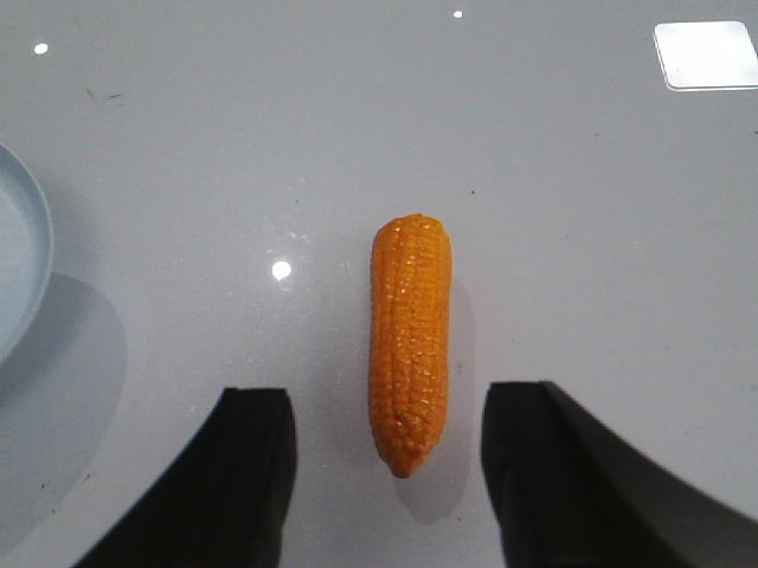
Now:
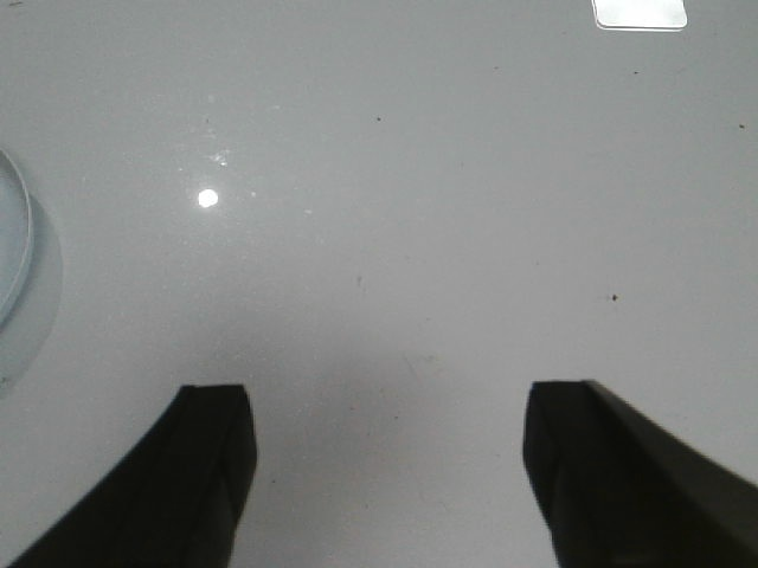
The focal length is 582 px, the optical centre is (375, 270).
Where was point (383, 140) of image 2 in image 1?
[478, 214]
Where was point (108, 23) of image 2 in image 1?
[201, 109]
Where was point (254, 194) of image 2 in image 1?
[343, 274]
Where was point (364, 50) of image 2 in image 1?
[453, 124]
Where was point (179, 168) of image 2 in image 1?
[267, 249]
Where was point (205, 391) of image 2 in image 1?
on the gripper
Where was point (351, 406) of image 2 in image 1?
[456, 517]
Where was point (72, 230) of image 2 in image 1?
[160, 314]
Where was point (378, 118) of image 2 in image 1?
[471, 192]
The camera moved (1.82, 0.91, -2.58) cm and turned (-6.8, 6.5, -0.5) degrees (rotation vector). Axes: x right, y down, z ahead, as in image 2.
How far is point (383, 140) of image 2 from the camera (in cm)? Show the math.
In image 1: (478, 214)
Lens distortion: small
Without the rotation = (478, 214) rotated by (6.8, -6.5, 0.5) degrees = (413, 145)
Disparity in x = 413 - 383 = 30 px
Pixels from centre = 413 - 375 = 38 px
Depth = (focal length * move right - pixels from centre * move ahead) / disparity = (582 * 1.82 - 38 * (-2.58)) / 30 = (1059.24 - (-98.04)) / 30 = 1157.28 / 30 = 38.6 cm
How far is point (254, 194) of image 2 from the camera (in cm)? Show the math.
In image 1: (343, 274)
Lens distortion: small
Without the rotation = (343, 274) rotated by (6.8, -6.5, 0.5) degrees = (276, 204)
Disparity in x = 276 - 254 = 22 px
Pixels from centre = 276 - 375 = -99 px
Depth = (focal length * move right - pixels from centre * move ahead) / disparity = (582 * 1.82 - (-99) * (-2.58)) / 22 = (1059.24 - 255.42) / 22 = 803.82 / 22 = 36.5 cm
